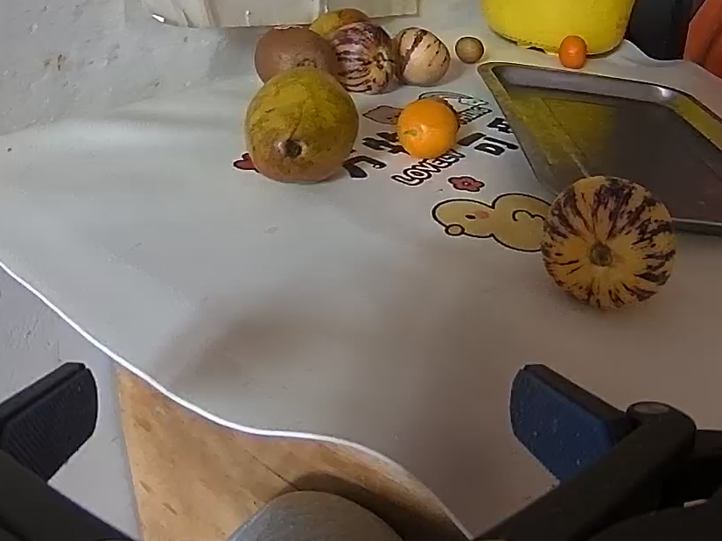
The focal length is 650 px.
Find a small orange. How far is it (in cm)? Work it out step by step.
Pixel: (426, 129)
Edge pixels: (422, 98), (433, 157)
Span in the image = sqrt((433 - 422)^2 + (157 - 98)^2) = 60 px
True span ≈ 3.4 cm
Depth = focal length * true span / span in the image = 650 * 3.4 / 60 = 36.8 cm
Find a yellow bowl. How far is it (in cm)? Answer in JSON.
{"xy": [533, 6], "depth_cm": 62.0}
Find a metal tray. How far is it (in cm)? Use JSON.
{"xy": [577, 124], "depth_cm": 44.3}
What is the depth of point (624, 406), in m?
0.184
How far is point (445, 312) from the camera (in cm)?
22.8
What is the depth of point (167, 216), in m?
0.281
